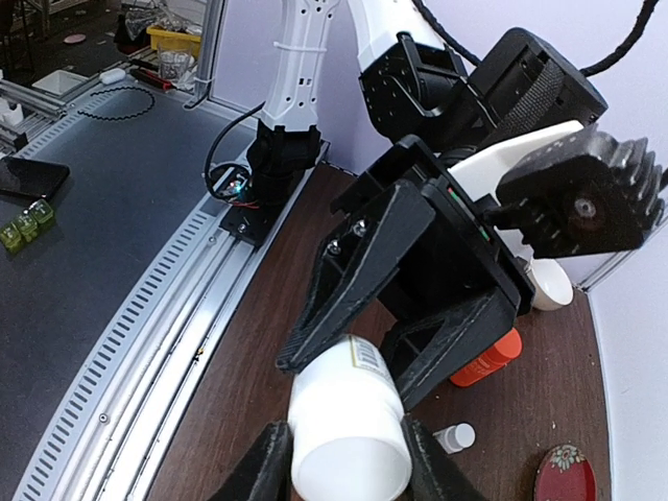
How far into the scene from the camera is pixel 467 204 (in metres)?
0.146

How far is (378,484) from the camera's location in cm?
6.9

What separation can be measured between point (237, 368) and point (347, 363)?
1.052ft

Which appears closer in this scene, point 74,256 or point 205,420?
point 205,420

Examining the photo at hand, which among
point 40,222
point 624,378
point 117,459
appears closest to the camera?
point 117,459

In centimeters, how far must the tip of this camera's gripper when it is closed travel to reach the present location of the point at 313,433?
2.4

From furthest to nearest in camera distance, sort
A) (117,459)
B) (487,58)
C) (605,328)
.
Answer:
(605,328) > (117,459) > (487,58)

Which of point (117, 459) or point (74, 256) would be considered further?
point (74, 256)

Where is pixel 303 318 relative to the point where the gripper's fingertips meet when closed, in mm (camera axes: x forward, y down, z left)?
(39, -28, 15)

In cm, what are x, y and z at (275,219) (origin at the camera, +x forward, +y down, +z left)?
(52.5, -4.2, 9.6)

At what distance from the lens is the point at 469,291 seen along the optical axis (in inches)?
5.79

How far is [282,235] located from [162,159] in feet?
0.818

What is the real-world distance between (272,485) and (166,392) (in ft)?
1.099

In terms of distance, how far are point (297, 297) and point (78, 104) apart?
60.3 cm

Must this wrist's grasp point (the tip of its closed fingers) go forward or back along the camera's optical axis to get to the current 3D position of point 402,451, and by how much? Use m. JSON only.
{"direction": "back", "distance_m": 0.022}

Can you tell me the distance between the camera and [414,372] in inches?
4.82

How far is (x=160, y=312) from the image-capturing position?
38.3 cm

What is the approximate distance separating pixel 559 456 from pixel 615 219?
0.540 meters

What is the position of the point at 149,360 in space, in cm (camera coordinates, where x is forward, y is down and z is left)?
(34.4, 12.6, 21.2)

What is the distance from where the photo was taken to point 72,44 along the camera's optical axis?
6.598ft

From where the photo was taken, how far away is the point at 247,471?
66 millimetres

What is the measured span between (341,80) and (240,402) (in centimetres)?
54.7

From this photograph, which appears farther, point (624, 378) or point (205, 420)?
point (624, 378)

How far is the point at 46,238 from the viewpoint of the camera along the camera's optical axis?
374 mm

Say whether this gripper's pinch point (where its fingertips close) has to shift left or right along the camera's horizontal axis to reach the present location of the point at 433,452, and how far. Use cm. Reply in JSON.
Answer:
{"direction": "right", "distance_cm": 2.1}

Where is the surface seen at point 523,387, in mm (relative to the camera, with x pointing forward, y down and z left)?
(486, 225, -296)

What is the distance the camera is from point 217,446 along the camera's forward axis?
12.46 inches
